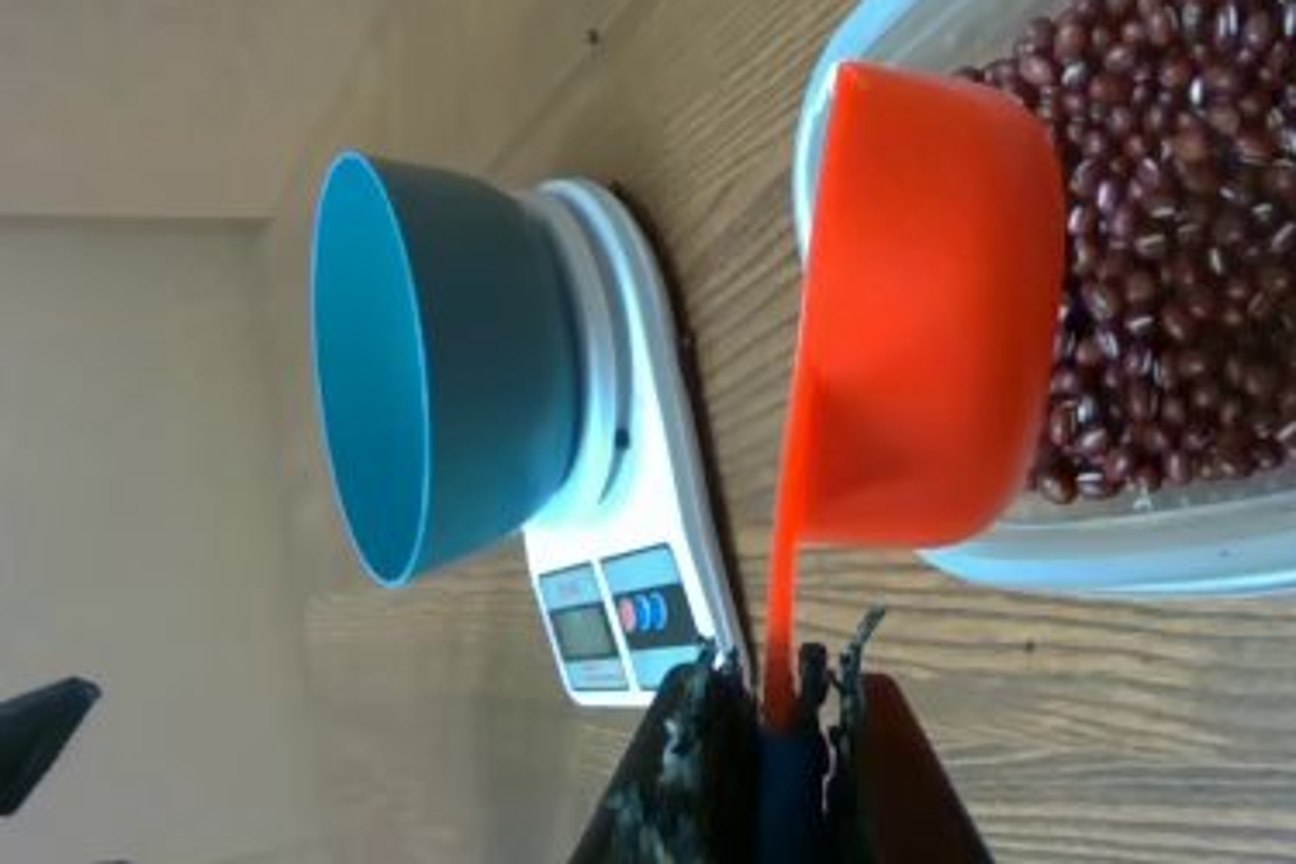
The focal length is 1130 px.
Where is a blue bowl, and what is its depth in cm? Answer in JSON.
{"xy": [451, 371], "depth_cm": 36.7}
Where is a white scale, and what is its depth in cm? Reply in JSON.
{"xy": [616, 537], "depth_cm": 44.4}
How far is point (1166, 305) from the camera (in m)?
0.200
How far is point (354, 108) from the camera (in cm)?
81.3
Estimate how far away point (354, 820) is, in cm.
95.5
